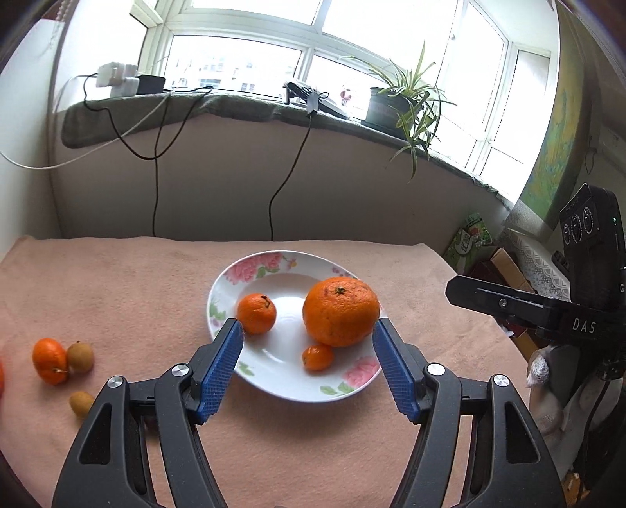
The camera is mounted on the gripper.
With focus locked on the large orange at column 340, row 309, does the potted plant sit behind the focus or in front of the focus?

behind the focus

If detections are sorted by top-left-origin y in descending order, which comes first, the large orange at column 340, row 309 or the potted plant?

the large orange

